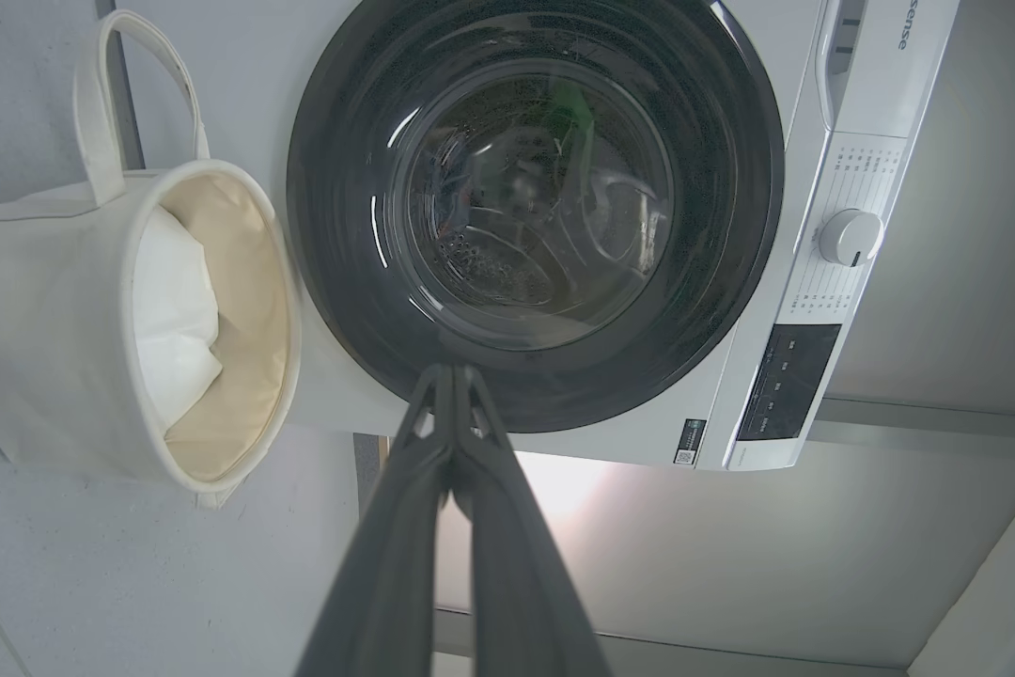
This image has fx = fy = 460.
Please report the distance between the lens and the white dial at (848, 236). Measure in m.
It's roughly 0.440 m from the lens.
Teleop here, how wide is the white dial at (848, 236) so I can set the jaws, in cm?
5.5 cm, roughly.
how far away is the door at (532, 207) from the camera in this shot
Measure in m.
Estimated at 0.508 m.
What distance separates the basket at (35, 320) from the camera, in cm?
31.9 cm, roughly.
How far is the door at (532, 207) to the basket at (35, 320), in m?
Somewhere around 0.443 m.
